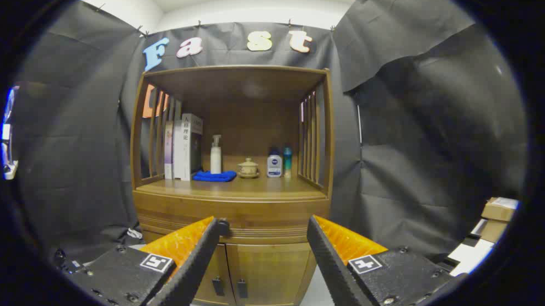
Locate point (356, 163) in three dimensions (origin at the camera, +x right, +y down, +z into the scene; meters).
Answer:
(0.537, 0.077, 1.062)

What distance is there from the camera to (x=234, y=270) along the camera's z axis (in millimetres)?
411

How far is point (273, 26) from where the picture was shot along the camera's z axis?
1.180m

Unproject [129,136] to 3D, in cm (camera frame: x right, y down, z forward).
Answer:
(-106.3, -14.7, 102.8)

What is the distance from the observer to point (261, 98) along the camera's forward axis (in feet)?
2.321

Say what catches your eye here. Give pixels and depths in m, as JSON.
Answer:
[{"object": "small lidded cup", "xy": [247, 168], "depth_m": 0.694}, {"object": "counter", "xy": [263, 189], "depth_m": 0.533}, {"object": "folded blue cloth", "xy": [214, 177], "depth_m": 0.616}, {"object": "wooden cabinet", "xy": [232, 202], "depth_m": 0.407}]

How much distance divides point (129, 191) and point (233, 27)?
1.733 m

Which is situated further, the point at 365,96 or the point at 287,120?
the point at 365,96

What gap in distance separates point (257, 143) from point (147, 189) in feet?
1.601

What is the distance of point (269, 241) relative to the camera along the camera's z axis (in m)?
0.413

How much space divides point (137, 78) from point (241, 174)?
1276mm

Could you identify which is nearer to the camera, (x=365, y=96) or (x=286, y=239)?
(x=286, y=239)

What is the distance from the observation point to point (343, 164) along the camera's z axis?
41.77 inches

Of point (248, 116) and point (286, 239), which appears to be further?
point (248, 116)

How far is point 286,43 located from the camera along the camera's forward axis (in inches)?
45.62

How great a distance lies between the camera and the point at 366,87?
1022mm

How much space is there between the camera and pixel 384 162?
2.885 feet

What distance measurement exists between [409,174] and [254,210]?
2.609ft
